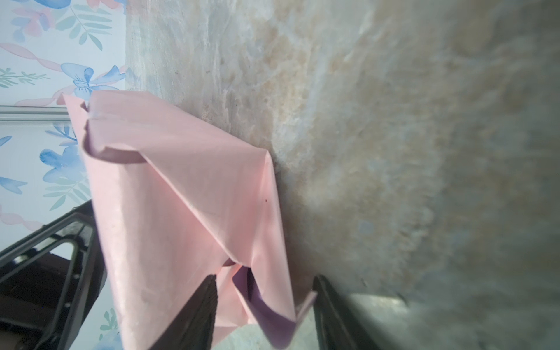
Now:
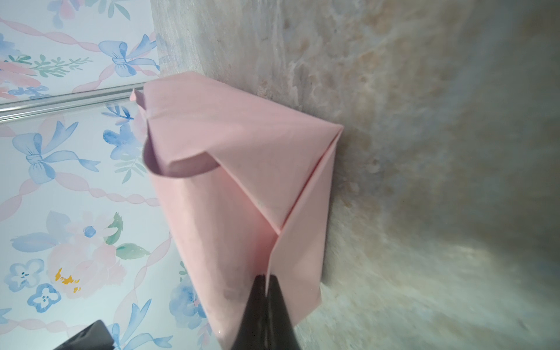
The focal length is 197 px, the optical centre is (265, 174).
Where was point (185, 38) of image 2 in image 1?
[150, 71]
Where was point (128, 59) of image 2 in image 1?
[91, 83]
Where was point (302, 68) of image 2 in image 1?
[231, 94]
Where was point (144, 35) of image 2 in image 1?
[114, 66]
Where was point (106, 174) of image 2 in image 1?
[31, 198]
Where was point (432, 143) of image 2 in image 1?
[303, 143]
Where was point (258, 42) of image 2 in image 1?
[204, 74]
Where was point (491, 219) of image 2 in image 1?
[336, 195]
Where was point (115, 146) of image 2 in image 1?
[52, 168]
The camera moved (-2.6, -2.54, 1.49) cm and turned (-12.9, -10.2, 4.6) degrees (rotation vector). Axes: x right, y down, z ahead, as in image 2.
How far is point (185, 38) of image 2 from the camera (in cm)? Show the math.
In image 1: (150, 71)
Lens distortion: small, but non-square pixels can throw off triangulation
Estimated depth ≈ 27.0 cm
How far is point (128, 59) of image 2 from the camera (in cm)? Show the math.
In image 1: (91, 83)
Lens distortion: small, but non-square pixels can throw off triangulation
Estimated depth ≈ 55.0 cm
